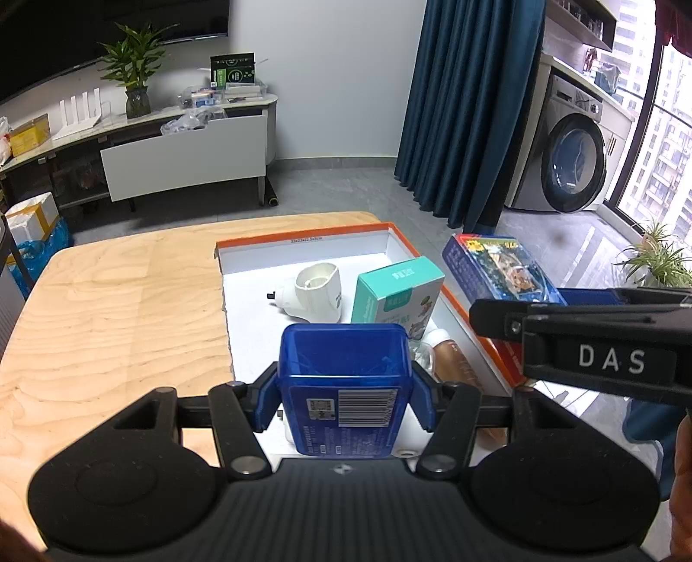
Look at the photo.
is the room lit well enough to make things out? Yes, it's bright, with daylight coming in through the window on the right.
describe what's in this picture A black gripper holds a blue plastic container over a shallow white box of small items on a wooden table, with a washing machine, curtain and TV stand in the room behind.
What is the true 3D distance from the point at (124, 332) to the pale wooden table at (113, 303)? Somewhere around 60 millimetres.
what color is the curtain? The curtain is dark blue.
